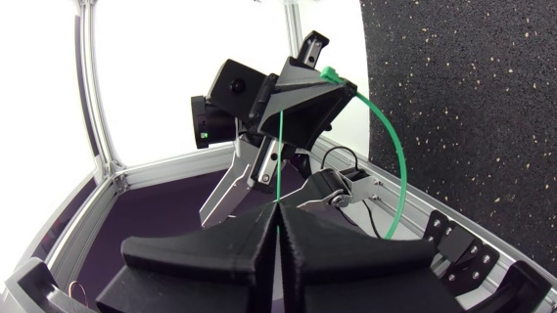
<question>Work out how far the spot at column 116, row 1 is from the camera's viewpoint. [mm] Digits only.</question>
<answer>481</answer>
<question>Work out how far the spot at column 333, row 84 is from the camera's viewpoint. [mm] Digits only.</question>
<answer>120</answer>
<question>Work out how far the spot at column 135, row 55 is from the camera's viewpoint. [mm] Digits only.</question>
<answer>584</answer>
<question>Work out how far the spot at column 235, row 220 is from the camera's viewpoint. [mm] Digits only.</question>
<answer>73</answer>
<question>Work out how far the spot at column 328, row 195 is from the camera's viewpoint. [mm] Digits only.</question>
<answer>444</answer>
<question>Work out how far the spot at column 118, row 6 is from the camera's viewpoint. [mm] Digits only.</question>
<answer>492</answer>
